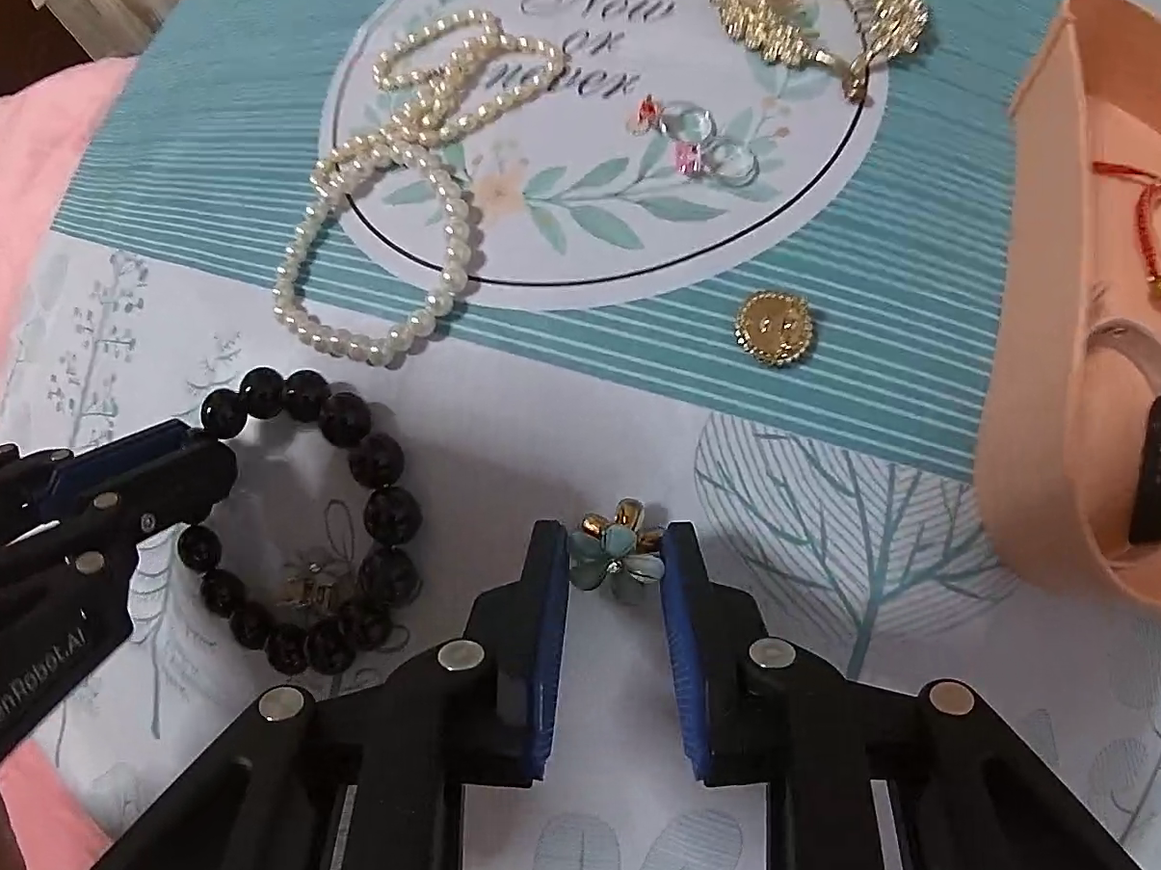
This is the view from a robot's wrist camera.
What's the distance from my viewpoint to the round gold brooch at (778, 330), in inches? That's 5.5 in.
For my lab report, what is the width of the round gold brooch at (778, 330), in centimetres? About 2.1 cm.
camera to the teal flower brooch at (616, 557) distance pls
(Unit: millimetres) The teal flower brooch at (616, 557) sits about 132 mm away.
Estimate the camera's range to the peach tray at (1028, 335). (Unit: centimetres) It's roughly 11.2 cm from the lens.
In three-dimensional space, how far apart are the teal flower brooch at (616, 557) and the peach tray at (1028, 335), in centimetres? roughly 11.1 cm
